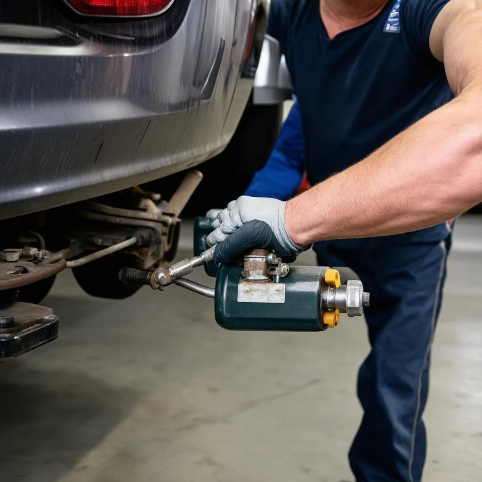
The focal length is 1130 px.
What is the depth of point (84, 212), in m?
2.120
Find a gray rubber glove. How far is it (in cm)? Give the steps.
Position in the image: (252, 229)
Opposite edges: (207, 236), (285, 227)
Size in the image = √((285 − 207)² + (236 − 227)²) = 79 px
True size ≈ 11.8 cm
Distance = focal length × true size ÷ size in the image = 1130 × 11.8 ÷ 79 = 168.8 cm
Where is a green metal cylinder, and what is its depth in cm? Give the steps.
Position in the image: (270, 301)
Opposite edges: (214, 301), (320, 300)
Size in the image = √((320 − 214)² + (301 − 300)²) = 106 px
True size ≈ 15.9 cm
Distance = focal length × true size ÷ size in the image = 1130 × 15.9 ÷ 106 = 169.5 cm
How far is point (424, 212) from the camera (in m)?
1.585
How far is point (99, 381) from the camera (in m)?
2.622
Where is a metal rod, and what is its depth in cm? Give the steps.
Position in the image: (101, 253)
Opposite edges: (66, 267), (137, 239)
Size in the image = √((137 − 66)² + (267 − 239)²) = 76 px
True size ≈ 13.4 cm
Distance = focal length × true size ÷ size in the image = 1130 × 13.4 ÷ 76 = 199.2 cm
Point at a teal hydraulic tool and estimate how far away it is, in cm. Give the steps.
Position in the image: (265, 291)
Opposite edges: (119, 274), (367, 304)
Size in the image = √((367 − 119)² + (304 − 274)²) = 250 px
True size ≈ 37.8 cm
Distance = focal length × true size ÷ size in the image = 1130 × 37.8 ÷ 250 = 170.9 cm
